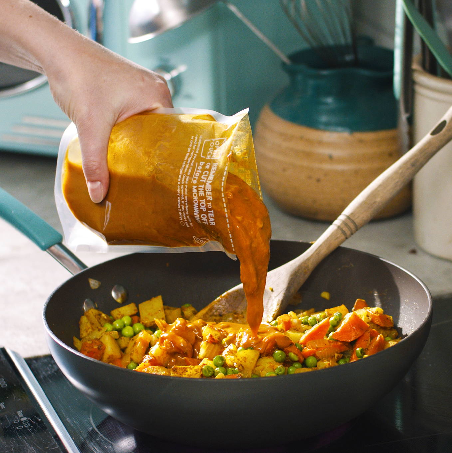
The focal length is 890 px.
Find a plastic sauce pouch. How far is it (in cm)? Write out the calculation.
Pixel: (160, 184)
Endpoints: (58, 213), (253, 155)
Size in pixels = √((253 − 58)² + (213 − 155)²) = 203 px
Real size ≈ 14.4 cm
Depth = focal length × real size / size in pixels = 890 × 14.4 / 203 = 63.1 cm
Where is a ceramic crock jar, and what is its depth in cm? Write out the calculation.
Pixel: (329, 135)
Endpoints: (295, 214), (369, 44)
Size in pixels = √((369 − 295)² + (214 − 44)²) = 185 px
Real size ≈ 22.9 cm
Depth = focal length × real size / size in pixels = 890 × 22.9 / 185 = 110.2 cm
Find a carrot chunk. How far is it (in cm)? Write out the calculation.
Pixel: (350, 328)
Endpoints: (335, 339), (362, 319)
Size in pixels = √((362 − 335)² + (339 − 319)²) = 34 px
Real size ≈ 2.5 cm
Depth = focal length × real size / size in pixels = 890 × 2.5 / 34 = 65.4 cm
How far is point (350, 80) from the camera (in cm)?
107.8
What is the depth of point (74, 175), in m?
0.652
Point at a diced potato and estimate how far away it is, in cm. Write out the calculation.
Pixel: (139, 346)
Endpoints: (133, 361), (145, 330)
Size in pixels = √((145 − 133)² + (361 − 330)²) = 33 px
Real size ≈ 2.6 cm
Depth = focal length × real size / size in pixels = 890 × 2.6 / 33 = 70.1 cm
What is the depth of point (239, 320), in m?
0.744
